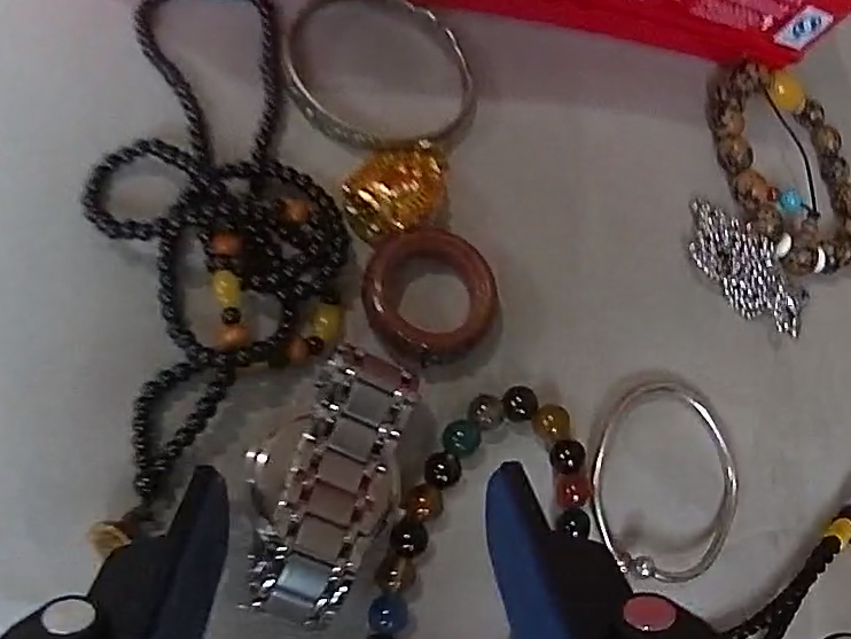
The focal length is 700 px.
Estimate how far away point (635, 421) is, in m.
0.16
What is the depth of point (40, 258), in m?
0.13
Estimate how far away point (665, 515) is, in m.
0.15
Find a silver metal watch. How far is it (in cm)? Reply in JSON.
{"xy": [335, 499], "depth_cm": 12.1}
